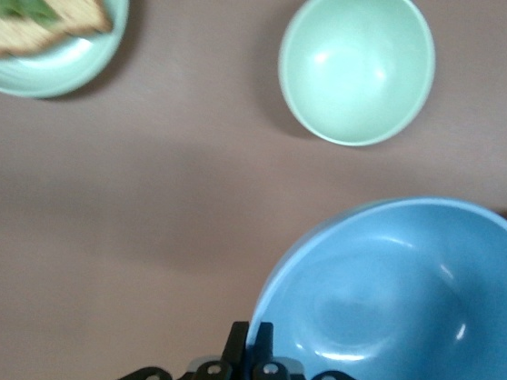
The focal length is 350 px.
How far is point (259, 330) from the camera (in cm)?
14.9
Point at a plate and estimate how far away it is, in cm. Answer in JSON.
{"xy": [54, 73], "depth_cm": 34.3}
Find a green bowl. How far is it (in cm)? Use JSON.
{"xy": [356, 58], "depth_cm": 34.7}
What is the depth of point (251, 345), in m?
0.140
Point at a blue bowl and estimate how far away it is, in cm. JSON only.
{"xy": [419, 295], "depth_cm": 19.3}
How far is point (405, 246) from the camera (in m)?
0.185
